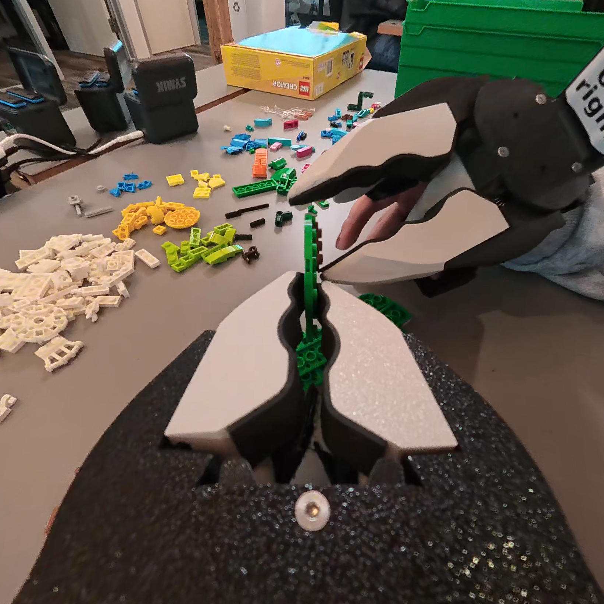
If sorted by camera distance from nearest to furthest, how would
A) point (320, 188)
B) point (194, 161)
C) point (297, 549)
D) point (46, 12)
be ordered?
point (297, 549)
point (320, 188)
point (194, 161)
point (46, 12)

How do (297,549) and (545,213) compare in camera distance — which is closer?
(297,549)

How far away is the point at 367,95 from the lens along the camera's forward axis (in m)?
0.489

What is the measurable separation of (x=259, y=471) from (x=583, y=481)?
0.163 m

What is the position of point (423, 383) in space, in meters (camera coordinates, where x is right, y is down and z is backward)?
(0.032, 0.021, -0.077)

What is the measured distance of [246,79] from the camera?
56.5 cm

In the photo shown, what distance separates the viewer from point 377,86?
0.605 meters

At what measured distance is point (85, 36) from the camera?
360.6 cm

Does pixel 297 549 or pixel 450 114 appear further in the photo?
pixel 450 114

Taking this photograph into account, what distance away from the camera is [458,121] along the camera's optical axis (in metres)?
0.146

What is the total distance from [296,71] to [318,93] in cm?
5.2

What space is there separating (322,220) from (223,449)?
260mm

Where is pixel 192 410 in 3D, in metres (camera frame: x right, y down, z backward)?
(-0.026, 0.025, -0.070)

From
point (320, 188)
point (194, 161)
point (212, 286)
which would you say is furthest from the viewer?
point (194, 161)

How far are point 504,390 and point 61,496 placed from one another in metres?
0.241

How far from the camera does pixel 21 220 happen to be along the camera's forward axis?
28.6 centimetres

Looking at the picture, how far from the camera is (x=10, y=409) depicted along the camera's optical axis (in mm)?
167

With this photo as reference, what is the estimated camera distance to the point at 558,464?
0.491 ft

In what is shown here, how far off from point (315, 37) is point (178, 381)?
766mm

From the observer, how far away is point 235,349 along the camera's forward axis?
0.088 metres

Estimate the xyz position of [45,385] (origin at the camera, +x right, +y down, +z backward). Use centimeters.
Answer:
(-15.1, 4.9, -17.8)

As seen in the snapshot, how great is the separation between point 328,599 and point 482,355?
19.3 centimetres
